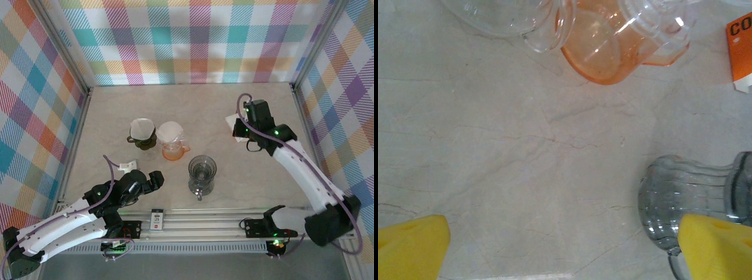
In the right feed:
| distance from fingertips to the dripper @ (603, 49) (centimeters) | 22.7 |
